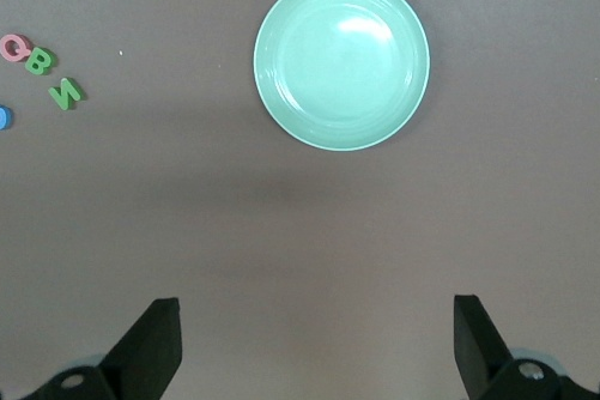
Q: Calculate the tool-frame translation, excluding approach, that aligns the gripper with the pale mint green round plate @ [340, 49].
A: 6 millimetres right, then 115 millimetres up
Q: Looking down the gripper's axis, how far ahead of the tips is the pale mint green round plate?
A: about 389 millimetres
